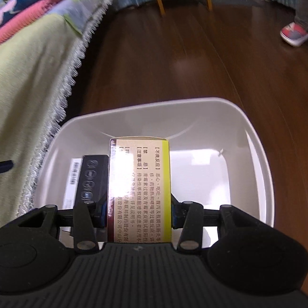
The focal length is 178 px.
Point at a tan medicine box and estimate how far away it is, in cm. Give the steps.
Location: (139, 189)
Endpoints: (108, 189), (171, 189)
Apparent size = 171 - 108 = 63 px
True size ≈ 3.7 cm
Distance = focal length × true size / apparent size = 178 × 3.7 / 63 = 10.5 cm
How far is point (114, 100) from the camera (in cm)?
65.4
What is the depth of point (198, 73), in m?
0.593
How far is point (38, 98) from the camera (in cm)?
42.1
